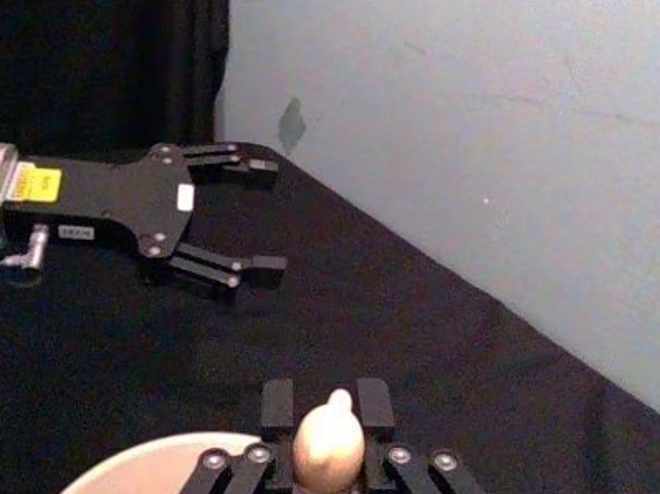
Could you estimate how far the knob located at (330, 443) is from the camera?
roughly 5.7 in

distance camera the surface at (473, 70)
roughly 21.4 in

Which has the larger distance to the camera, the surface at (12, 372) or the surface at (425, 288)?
the surface at (425, 288)

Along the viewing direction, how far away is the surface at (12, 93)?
roughly 33.4 in

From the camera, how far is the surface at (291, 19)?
roughly 30.5 in

